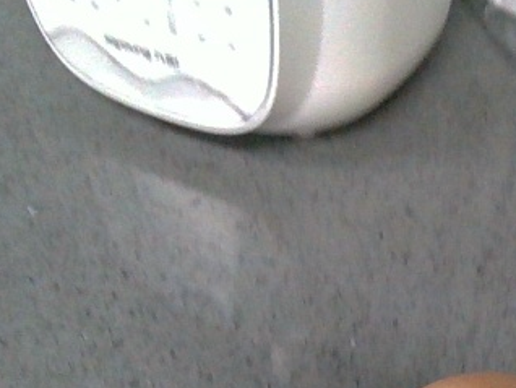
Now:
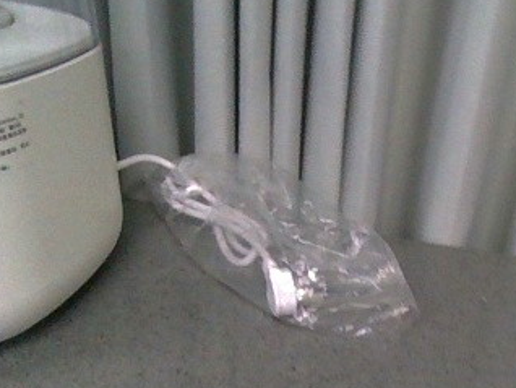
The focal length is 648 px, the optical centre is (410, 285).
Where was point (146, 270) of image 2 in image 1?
[463, 70]
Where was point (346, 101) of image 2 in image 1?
out of view
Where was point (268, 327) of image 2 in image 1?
out of view
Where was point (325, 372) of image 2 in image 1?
out of view
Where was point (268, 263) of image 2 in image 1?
out of view
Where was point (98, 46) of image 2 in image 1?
out of view
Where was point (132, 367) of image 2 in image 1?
[461, 175]
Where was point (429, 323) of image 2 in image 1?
out of view
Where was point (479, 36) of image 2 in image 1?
out of view
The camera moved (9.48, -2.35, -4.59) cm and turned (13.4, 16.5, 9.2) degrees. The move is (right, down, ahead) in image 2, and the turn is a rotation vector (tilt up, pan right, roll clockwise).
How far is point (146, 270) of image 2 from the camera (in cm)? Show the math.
Same point in image 1: (463, 70)
Lens distortion: small
Corrected for the turn = (463, 70) rotated by (-13.4, -16.5, -9.2) degrees = (254, 235)
Shift in x = 254 - 146 = 108 px
Pixels from centre = 254 - 410 = -156 px
Depth = (focal length * move right - pixels from centre * move ahead) / shift = (648 * 9.48 - (-156) * (-4.59)) / 108 = (6143.04 - 716.04) / 108 = 5427 / 108 = 50.2 cm
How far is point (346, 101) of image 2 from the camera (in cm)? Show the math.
Same point in image 1: out of view, so can't triangulate
Estimated depth ~ 54.0 cm
